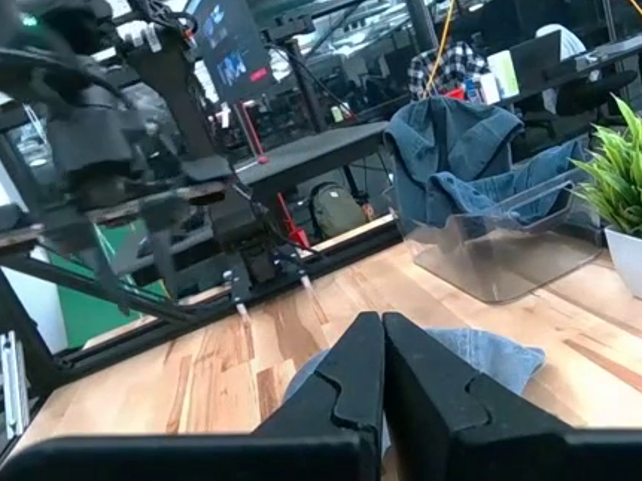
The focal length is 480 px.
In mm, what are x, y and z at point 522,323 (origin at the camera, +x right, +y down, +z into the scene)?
(187, 78, 441)

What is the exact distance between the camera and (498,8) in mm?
3500

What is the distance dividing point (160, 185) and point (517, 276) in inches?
14.02

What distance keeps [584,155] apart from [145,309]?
623 mm

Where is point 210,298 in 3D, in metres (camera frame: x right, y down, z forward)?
(-0.179, 0.096, 0.801)

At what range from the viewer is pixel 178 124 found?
668mm

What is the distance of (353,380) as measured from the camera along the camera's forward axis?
0.072 m

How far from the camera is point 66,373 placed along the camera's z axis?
0.750 meters

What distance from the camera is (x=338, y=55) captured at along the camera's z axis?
3.442m

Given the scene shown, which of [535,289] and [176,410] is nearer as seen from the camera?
[535,289]

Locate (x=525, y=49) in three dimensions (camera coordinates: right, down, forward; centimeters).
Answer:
(99.0, -92.2, 231.5)

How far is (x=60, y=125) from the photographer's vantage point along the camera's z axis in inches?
13.19

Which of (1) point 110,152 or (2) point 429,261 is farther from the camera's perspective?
(2) point 429,261

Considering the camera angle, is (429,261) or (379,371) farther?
(429,261)

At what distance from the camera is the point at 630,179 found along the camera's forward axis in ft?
1.182

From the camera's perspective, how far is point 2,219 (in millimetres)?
332

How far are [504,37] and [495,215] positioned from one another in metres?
3.624

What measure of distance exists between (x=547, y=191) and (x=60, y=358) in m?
0.749

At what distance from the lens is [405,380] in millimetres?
80

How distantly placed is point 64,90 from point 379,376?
0.369 meters

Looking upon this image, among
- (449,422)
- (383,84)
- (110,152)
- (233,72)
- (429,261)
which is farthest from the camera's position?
(383,84)

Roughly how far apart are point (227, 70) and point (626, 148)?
1.021 m

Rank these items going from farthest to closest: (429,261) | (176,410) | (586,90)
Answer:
(586,90) > (429,261) > (176,410)
